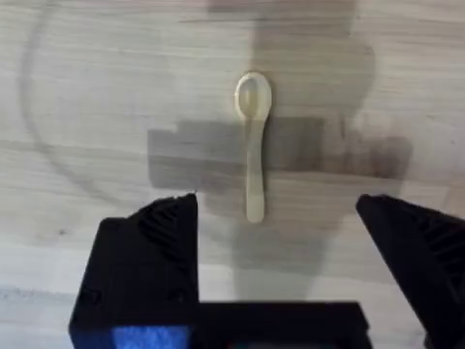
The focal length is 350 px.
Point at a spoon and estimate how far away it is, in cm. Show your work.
Location: (254, 92)
Endpoints: (253, 72), (253, 222)
Apparent size = 222 - 72 = 150 px
Actual size ~ 11.2 cm
Distance = focal length * actual size / apparent size = 350 * 11.2 / 150 = 26.1 cm
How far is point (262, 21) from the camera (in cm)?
22.4
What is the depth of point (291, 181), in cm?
26.4
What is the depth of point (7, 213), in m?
0.288
